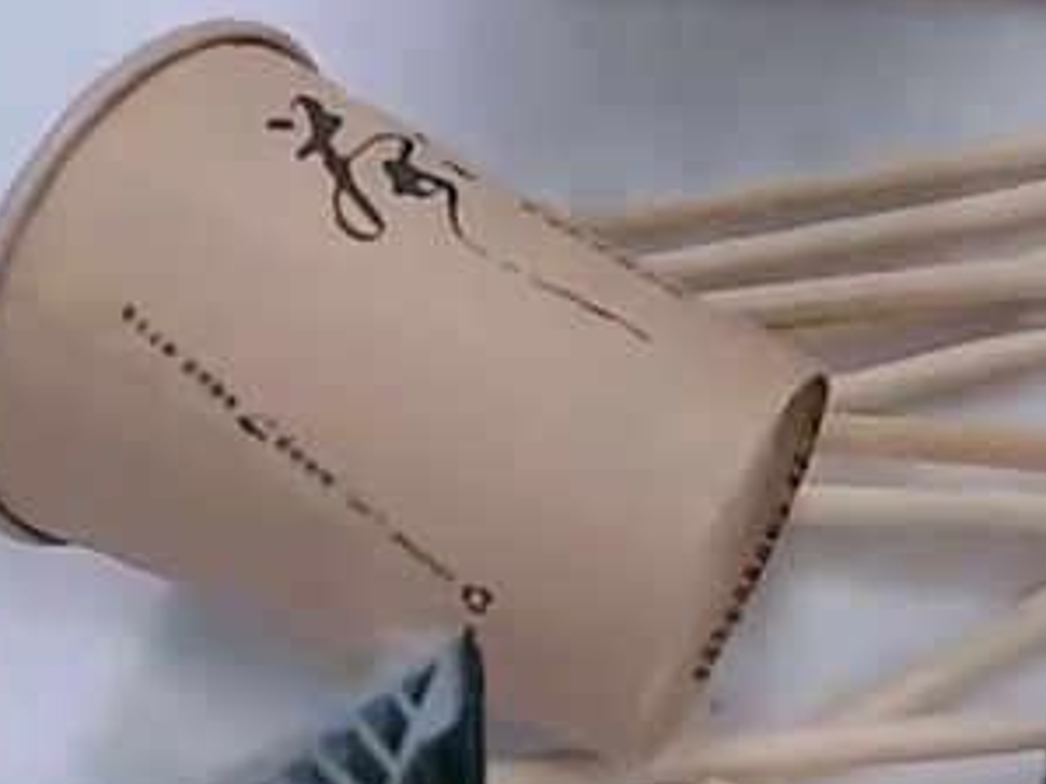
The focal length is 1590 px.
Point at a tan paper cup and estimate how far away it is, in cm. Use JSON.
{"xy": [285, 365], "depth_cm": 15.1}
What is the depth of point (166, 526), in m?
0.159
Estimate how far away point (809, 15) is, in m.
0.219
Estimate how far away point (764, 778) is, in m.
0.186
